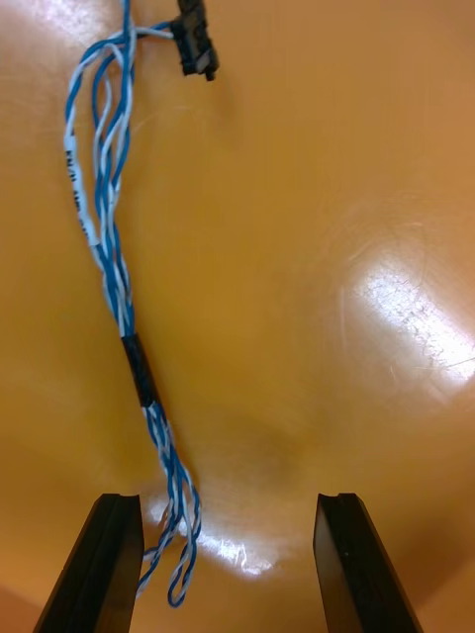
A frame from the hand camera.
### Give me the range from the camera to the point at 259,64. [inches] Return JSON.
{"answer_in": 3.5}

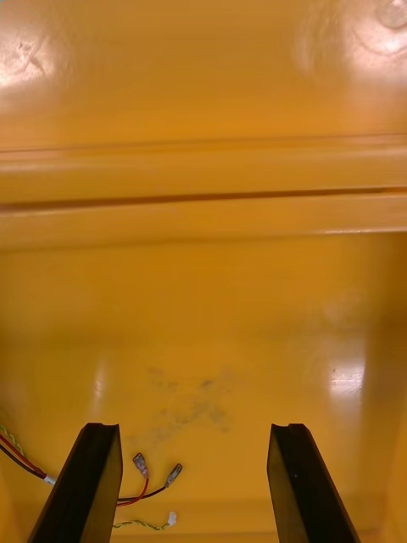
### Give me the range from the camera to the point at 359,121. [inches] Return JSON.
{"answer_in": 6.7}

